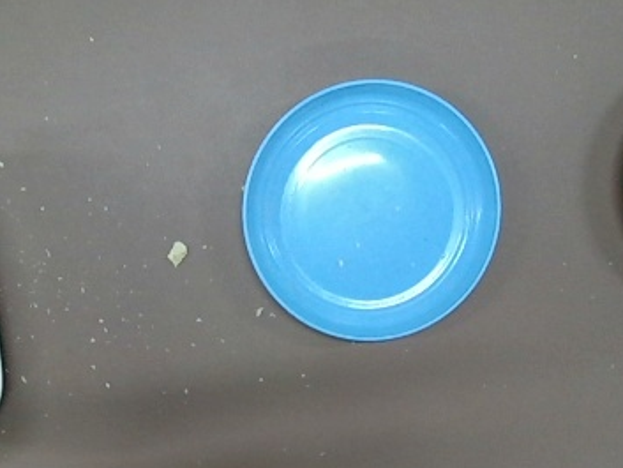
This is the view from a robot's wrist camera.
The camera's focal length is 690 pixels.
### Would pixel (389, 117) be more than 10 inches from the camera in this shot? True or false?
True

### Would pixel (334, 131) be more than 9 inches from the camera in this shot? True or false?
True

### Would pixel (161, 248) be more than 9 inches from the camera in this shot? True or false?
True

